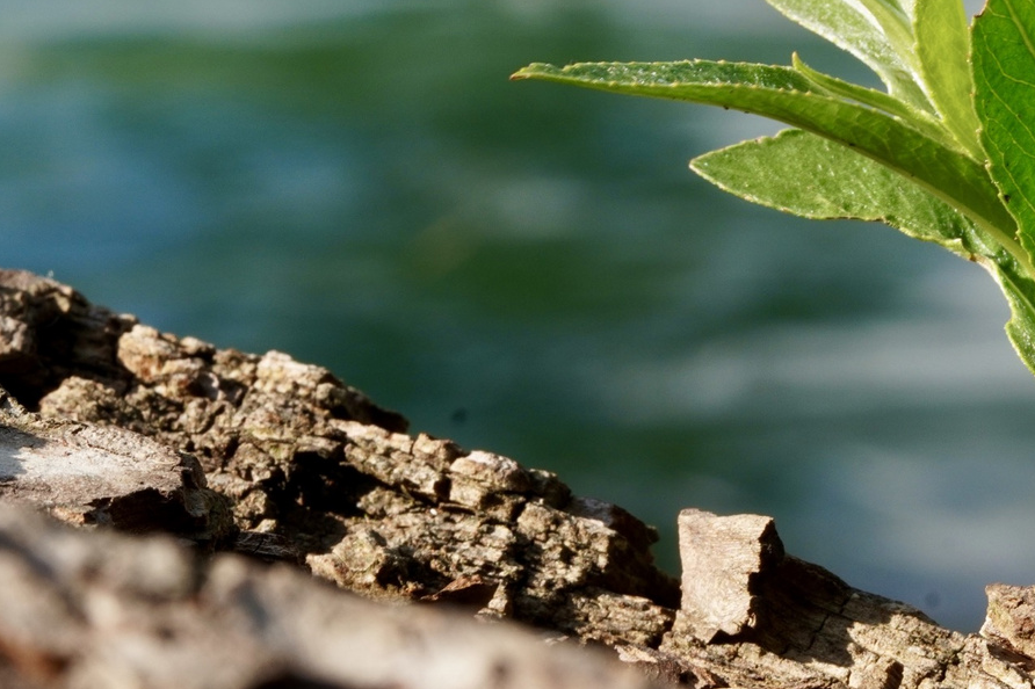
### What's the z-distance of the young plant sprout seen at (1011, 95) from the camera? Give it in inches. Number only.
7.6

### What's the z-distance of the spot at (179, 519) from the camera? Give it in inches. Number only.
8.3

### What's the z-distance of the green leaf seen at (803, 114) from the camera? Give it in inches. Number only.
7.6

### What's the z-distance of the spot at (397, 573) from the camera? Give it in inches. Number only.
8.6

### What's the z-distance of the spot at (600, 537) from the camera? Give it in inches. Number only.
9.0

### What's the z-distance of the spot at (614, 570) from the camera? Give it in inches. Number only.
8.9

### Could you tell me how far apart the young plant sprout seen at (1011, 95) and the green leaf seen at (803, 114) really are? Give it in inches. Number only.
0.6

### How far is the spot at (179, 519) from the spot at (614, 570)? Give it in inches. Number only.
1.6

